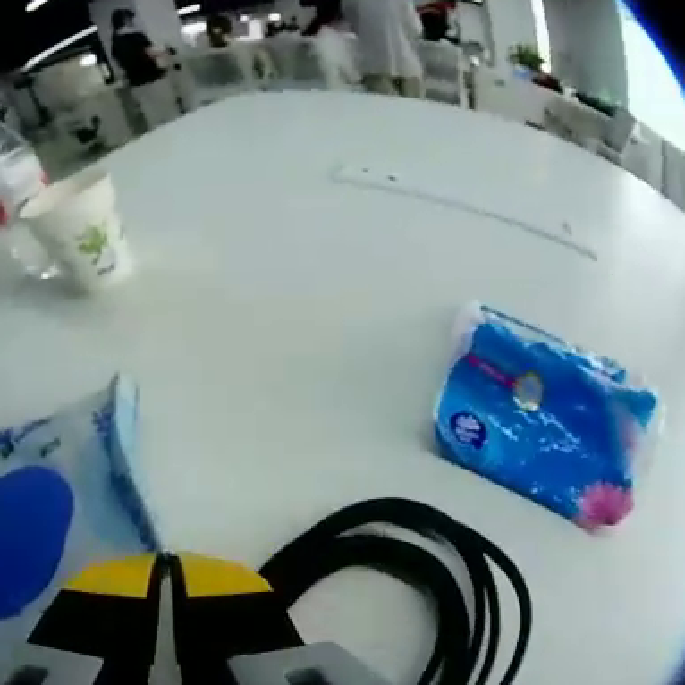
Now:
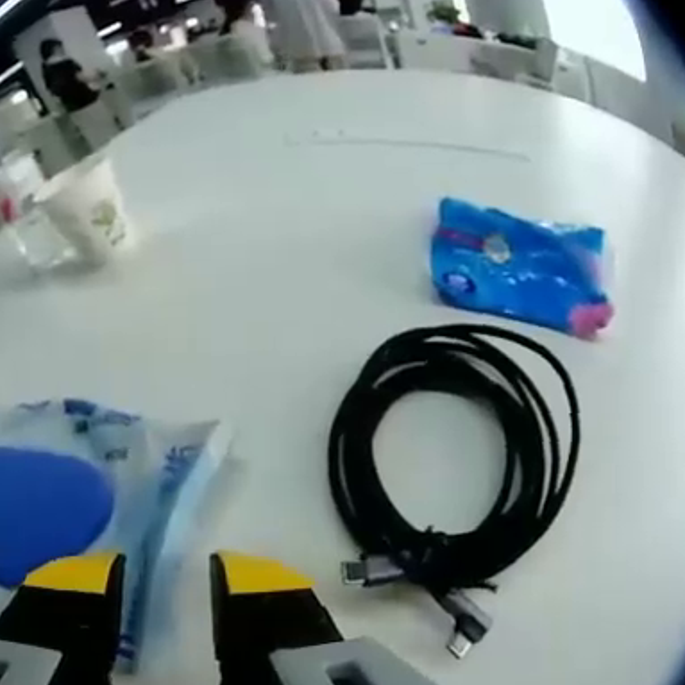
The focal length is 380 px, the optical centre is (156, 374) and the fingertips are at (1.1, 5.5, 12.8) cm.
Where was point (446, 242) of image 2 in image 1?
[470, 372]
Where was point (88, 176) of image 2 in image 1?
[82, 195]
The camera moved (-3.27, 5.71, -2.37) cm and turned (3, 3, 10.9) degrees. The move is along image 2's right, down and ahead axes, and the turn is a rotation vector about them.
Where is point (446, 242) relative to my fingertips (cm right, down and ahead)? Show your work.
Match in image 1: (470, 372)
Lens distortion: too large to triangulate
Depth by eye ≈ 16.6 cm
Right of the camera ≈ 17.1 cm
Down from the camera ≈ -7.8 cm
From the fingertips = (right, down, depth) − fingertips = (17.1, -7.8, 16.6) − (1.1, 5.5, 12.8) = (16.0, -13.3, 3.8) cm
Between the fingers? no
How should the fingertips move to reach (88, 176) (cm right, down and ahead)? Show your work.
Match in image 1: (82, 195)
Lens distortion: too large to triangulate
Depth by eye ≈ 25.6 cm
Right of the camera ≈ -5.1 cm
Down from the camera ≈ -15.0 cm
From the fingertips = (right, down, depth) − fingertips = (-5.1, -15.0, 25.6) − (1.1, 5.5, 12.8) = (-6.2, -20.5, 12.8) cm
Between the fingers? no
